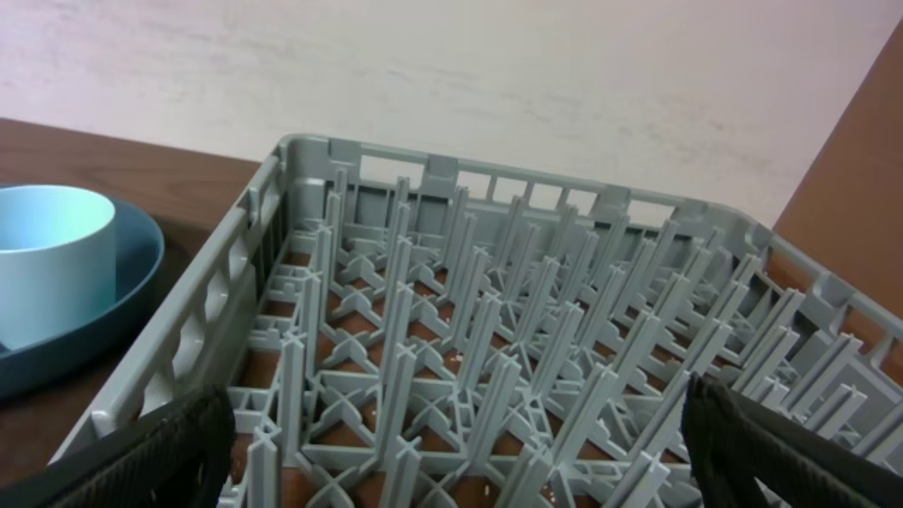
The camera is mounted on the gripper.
Along the line the hand is pointing, how far ahead of the fingertips does the grey rack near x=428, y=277 lie (millimeters)? No need to be exact. Write numbers in words. -> Two hundred ninety-seven millimetres.
Should the end effector go left or right so it's aligned with the grey rack? -> Left.
The light blue cup: nearer than 100 millimetres to the end effector's fingertips? -> Nope.
